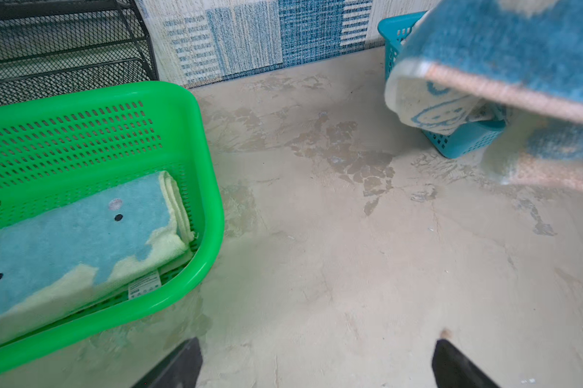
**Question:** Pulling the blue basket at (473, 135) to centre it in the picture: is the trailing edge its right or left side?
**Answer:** right

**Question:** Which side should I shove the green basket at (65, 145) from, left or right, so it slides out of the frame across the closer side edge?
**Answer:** right

